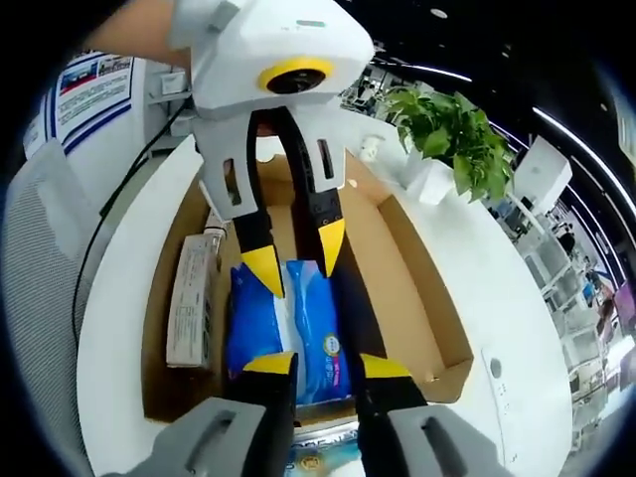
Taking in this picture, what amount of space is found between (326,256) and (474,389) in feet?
0.959

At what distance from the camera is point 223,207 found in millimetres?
105

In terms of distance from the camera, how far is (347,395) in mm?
133

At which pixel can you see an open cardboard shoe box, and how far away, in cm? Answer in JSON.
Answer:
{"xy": [422, 273], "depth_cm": 27.5}

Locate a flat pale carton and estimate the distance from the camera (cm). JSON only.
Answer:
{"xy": [189, 298], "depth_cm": 13.0}

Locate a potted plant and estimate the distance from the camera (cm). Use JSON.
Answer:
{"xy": [452, 129], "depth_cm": 33.4}

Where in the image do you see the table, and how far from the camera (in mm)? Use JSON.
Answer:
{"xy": [497, 308], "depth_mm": 329}

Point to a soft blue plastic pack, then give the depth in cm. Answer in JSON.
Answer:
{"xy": [283, 328], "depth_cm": 14.6}

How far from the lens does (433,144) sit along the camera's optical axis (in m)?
0.321

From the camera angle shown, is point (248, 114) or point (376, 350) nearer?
point (248, 114)

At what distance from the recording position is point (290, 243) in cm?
27.7

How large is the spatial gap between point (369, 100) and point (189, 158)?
5971 millimetres

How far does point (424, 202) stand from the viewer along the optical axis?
1.673 ft

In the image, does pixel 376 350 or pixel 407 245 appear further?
pixel 407 245

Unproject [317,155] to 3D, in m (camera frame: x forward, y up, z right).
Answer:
(0.117, 0.061, -0.006)

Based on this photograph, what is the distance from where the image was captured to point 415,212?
0.453 metres

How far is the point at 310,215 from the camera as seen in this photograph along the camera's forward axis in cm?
13.1

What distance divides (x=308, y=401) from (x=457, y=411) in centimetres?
21.8

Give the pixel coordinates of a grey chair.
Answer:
(40,258)

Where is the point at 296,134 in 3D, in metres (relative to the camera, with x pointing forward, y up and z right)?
(0.108, 0.072, -0.018)

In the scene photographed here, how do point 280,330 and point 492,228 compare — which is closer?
point 280,330

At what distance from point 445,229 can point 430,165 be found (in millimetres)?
159

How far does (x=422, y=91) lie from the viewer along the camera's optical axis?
1.169 ft
